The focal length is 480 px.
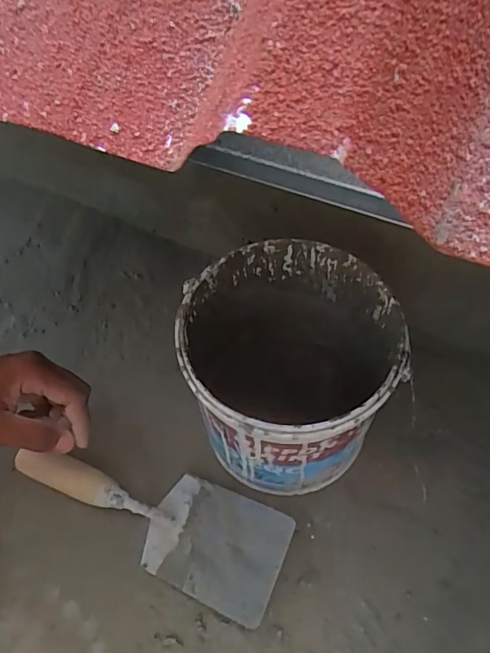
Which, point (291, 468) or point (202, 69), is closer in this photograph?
point (202, 69)

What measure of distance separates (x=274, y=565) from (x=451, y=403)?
25.8 cm

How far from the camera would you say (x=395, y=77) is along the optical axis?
0.100m

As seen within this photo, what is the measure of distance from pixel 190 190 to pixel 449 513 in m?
0.431

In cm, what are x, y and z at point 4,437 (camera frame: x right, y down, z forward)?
(-19.3, 8.9, 38.5)

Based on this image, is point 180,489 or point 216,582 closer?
point 216,582

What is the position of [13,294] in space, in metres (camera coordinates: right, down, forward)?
(-0.308, -0.042, 0.638)

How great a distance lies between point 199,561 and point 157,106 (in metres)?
0.409

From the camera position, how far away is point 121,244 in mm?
661

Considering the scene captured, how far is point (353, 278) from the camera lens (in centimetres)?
43.0

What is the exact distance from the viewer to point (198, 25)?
0.147m

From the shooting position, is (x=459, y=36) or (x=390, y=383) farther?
(x=390, y=383)

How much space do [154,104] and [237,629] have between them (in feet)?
1.468

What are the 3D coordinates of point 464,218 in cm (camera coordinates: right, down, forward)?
(5.5, -2.7, 12.0)

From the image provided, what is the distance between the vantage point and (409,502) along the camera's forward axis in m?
0.482

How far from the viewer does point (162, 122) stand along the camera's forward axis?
0.145 meters

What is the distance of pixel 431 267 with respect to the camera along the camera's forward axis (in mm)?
516

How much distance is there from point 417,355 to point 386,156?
0.476m

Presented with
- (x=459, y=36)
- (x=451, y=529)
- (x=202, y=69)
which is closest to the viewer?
(x=459, y=36)

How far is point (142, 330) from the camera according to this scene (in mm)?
608

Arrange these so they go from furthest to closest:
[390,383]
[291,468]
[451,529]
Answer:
1. [451,529]
2. [291,468]
3. [390,383]

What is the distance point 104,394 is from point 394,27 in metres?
0.523

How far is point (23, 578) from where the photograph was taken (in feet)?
1.529
